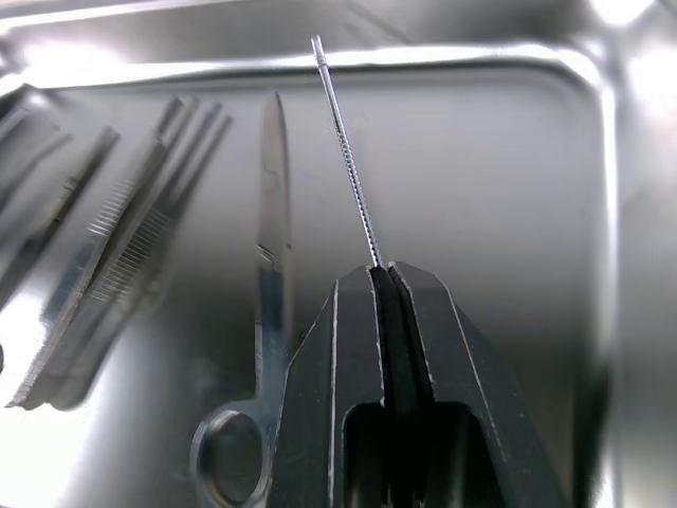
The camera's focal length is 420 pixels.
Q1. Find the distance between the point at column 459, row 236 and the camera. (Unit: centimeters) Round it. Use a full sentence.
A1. The z-distance from the camera to the point at column 459, row 236 is 12 cm.

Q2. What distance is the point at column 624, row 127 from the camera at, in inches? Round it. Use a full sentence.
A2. The point at column 624, row 127 is at a depth of 5 in.

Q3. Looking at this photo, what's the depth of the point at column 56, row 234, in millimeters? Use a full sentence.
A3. The range from the camera to the point at column 56, row 234 is 169 mm.

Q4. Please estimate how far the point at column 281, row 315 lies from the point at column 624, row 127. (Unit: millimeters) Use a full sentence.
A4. The direct distance between the point at column 281, row 315 and the point at column 624, row 127 works out to 113 mm.

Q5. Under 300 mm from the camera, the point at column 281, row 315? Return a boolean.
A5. true

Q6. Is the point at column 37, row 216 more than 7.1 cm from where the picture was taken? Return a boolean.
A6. true

